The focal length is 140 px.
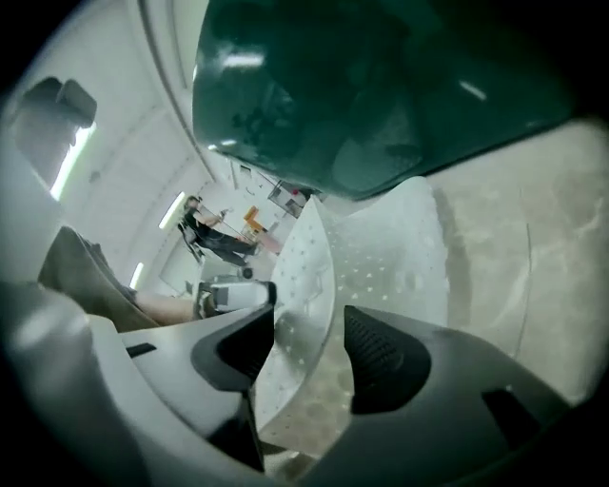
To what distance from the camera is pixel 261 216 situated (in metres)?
2.54

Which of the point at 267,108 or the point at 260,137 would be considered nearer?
the point at 267,108

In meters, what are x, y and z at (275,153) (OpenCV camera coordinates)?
(-0.097, -0.255, 0.401)

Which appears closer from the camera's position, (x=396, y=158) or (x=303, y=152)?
(x=396, y=158)

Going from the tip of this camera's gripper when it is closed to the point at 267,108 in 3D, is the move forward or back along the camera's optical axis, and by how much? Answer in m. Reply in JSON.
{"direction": "forward", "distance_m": 0.162}

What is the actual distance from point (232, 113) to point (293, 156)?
0.716 ft

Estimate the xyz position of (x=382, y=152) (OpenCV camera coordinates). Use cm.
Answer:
(17.2, -19.4, 28.3)

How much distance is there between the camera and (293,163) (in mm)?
420

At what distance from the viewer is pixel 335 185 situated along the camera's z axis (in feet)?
1.47

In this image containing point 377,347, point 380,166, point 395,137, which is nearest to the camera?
point 377,347

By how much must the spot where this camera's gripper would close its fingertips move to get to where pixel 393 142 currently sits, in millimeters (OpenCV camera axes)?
(189, -253, 139)

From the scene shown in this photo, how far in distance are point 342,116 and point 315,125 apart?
6.5 cm

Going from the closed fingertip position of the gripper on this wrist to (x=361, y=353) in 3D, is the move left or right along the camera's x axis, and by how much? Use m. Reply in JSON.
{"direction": "right", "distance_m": 0.038}

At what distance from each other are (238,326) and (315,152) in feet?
1.33

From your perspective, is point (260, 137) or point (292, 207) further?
point (292, 207)

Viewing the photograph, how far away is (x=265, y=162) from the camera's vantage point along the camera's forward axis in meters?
0.45

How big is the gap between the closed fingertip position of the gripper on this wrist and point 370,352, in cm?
6.3

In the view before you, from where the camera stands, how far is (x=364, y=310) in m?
0.08

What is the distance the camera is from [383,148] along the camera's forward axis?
273 mm

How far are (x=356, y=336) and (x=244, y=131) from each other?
0.51 metres

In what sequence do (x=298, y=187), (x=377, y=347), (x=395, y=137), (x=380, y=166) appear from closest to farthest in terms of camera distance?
(x=377, y=347) < (x=395, y=137) < (x=380, y=166) < (x=298, y=187)

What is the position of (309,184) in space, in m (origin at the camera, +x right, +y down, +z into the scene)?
(0.009, -0.185, 0.488)

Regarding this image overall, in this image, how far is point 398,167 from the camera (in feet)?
0.98

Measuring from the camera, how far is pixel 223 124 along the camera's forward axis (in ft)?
1.13

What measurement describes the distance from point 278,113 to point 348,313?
39.9 cm

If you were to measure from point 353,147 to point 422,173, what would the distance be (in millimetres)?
179

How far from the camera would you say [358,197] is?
467mm
